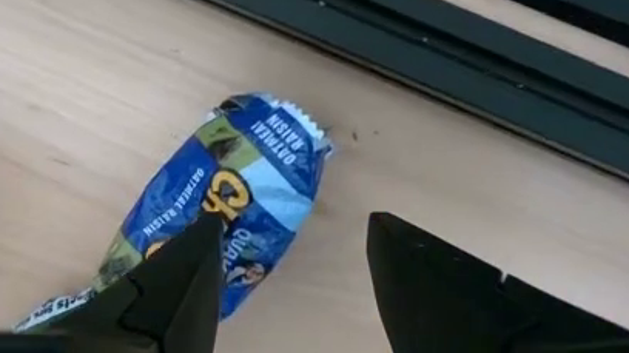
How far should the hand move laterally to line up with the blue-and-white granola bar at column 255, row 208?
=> left by 1 centimetre
